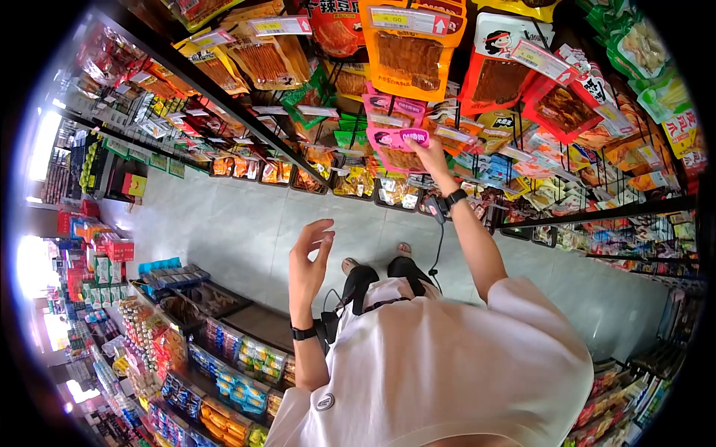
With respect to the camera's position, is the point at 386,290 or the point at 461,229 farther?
the point at 386,290

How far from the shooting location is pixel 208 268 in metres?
1.891

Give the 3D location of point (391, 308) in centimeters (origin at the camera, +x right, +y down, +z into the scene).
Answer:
(5.2, 17.3, 43.9)

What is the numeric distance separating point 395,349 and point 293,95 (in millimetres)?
751

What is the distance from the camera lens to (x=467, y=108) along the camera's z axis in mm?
452

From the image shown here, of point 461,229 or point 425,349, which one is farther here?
point 461,229

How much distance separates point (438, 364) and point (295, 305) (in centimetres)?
26.1

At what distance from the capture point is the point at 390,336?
33.9 cm

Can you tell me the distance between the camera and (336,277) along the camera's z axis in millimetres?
1715

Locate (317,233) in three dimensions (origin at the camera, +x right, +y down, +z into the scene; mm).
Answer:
(-94, 20, 446)

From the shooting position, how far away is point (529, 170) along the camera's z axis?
0.625m

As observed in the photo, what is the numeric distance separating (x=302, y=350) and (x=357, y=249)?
130.5 centimetres

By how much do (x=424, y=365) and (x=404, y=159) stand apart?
55.9cm

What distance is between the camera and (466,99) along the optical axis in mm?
429

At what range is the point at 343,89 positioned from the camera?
2.381 feet

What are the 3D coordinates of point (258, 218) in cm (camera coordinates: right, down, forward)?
(-91.7, -4.4, 182.7)

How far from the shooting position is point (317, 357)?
0.402 meters

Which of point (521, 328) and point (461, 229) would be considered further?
point (461, 229)

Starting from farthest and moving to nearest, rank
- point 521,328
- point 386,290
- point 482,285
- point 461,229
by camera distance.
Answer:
point 386,290, point 461,229, point 482,285, point 521,328

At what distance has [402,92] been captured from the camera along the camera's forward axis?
45.2 cm

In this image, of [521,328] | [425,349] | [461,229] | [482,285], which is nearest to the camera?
[521,328]

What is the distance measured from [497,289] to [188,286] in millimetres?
2244

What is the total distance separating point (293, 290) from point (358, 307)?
0.201 metres
